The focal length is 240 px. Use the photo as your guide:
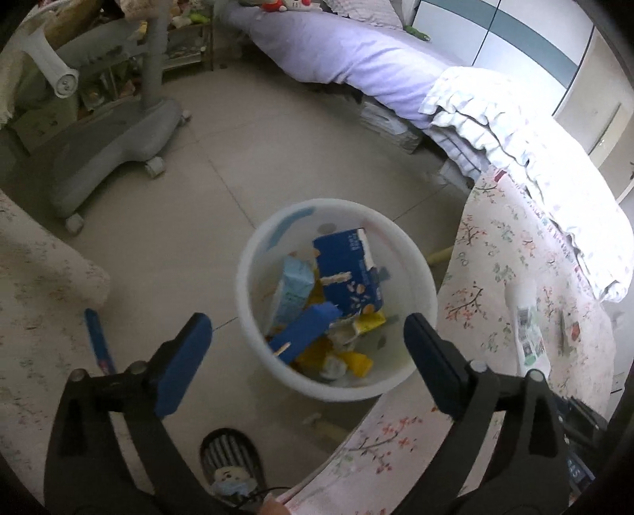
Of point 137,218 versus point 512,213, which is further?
point 137,218

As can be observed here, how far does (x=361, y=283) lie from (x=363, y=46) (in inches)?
28.77

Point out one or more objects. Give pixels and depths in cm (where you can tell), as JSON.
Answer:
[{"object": "blue box", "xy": [305, 335], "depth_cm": 17.5}, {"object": "blue strip", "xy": [97, 341]}, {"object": "grey wheeled stand", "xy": [119, 131], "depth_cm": 53.1}, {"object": "slipper", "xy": [230, 456]}, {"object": "white bin", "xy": [248, 277], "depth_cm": 18.2}]

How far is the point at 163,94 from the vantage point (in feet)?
2.834

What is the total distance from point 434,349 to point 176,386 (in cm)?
9.7

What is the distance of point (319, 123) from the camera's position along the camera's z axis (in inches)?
33.31

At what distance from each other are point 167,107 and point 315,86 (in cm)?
71.9

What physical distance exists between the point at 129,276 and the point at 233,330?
0.284 meters

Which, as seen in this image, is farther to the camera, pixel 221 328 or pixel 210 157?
pixel 210 157

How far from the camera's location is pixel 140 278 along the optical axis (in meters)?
0.460

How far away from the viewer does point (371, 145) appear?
2.730ft

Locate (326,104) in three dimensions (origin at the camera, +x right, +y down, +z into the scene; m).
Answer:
(0.084, -0.638, 0.940)

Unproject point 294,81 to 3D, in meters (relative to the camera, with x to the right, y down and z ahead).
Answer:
(-0.066, -0.858, 1.036)

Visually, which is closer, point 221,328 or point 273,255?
point 273,255

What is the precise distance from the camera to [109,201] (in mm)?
535

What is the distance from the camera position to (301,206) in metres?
0.226

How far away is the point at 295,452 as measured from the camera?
34.2cm

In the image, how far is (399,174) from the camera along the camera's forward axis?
776 millimetres
